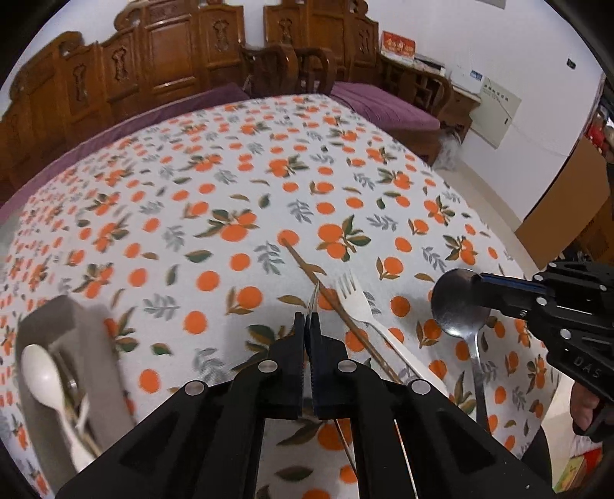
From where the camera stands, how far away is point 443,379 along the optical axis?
0.17 metres

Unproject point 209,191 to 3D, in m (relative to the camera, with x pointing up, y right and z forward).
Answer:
(0.086, -0.119, 0.264)

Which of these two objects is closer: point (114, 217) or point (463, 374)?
point (463, 374)

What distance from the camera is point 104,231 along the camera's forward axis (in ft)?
0.71

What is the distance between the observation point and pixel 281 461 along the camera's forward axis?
12.4 cm

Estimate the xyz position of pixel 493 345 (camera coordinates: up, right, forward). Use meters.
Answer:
(-0.092, 0.203, 0.185)

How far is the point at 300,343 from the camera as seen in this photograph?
9.8 cm

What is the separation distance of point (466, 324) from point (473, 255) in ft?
0.58

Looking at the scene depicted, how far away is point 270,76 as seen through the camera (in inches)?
23.43

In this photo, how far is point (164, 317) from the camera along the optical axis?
6.89 inches

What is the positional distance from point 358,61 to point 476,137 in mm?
936

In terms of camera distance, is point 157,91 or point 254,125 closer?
point 254,125

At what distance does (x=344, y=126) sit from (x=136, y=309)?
45.1 cm

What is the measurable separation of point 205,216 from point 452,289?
0.24 meters

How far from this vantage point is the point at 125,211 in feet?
0.78

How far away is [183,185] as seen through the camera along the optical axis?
26.8 cm

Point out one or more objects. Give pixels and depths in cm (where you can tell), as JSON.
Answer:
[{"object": "grey utensil holder", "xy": [75, 366]}, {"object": "wooden chopstick", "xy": [326, 296], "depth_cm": 20.4}, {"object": "orange-print cloth", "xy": [230, 200], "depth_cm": 25.8}, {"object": "white plastic fork", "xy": [363, 307], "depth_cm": 19.9}, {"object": "white spoon", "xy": [42, 376]}]
